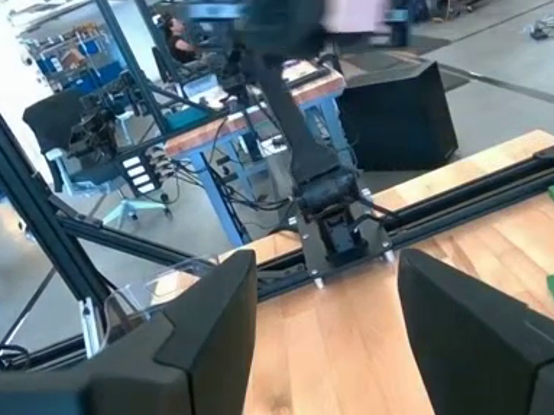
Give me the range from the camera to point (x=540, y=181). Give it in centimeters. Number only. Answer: 64.3
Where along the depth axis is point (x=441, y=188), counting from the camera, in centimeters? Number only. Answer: 74.4
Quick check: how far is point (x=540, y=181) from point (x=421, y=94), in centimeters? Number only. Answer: 181.3
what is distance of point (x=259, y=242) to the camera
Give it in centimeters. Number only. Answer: 84.2
